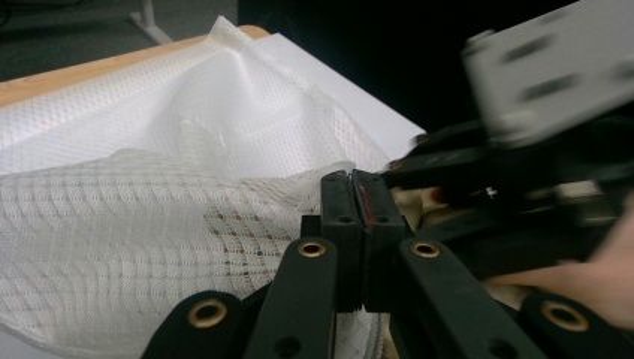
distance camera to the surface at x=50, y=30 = 56 in.
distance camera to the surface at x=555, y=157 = 5 in.
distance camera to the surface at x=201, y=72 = 15 in.
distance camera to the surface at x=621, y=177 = 5 in.
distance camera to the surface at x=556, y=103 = 4 in.
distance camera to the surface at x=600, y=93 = 4 in.
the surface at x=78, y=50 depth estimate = 55 in.
